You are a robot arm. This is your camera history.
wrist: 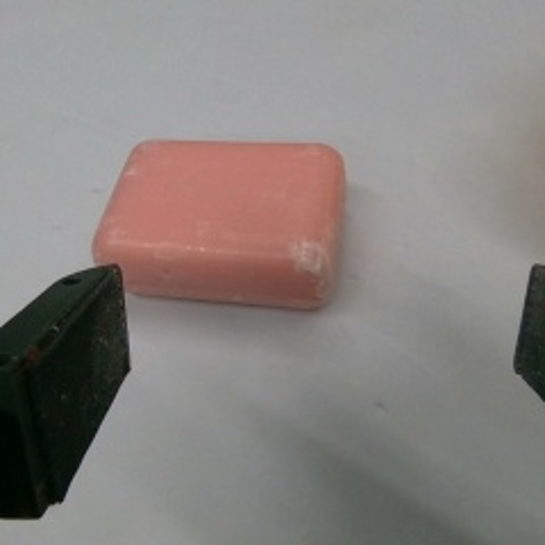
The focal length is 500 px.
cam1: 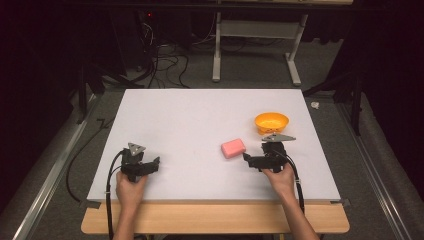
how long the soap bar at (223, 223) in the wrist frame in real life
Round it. 8 cm
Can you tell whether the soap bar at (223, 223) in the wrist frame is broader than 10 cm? no
